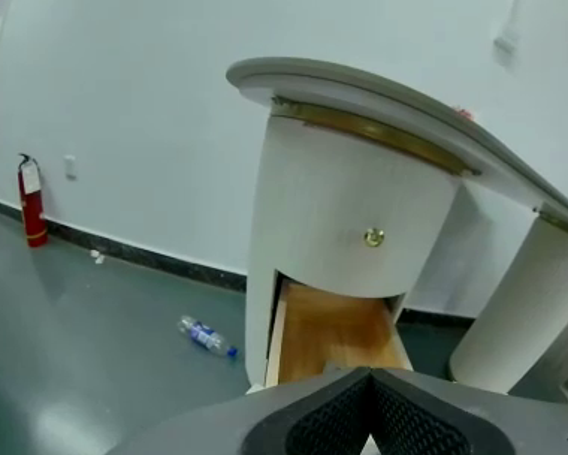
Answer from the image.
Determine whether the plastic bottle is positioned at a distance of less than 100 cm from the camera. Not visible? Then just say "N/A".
yes
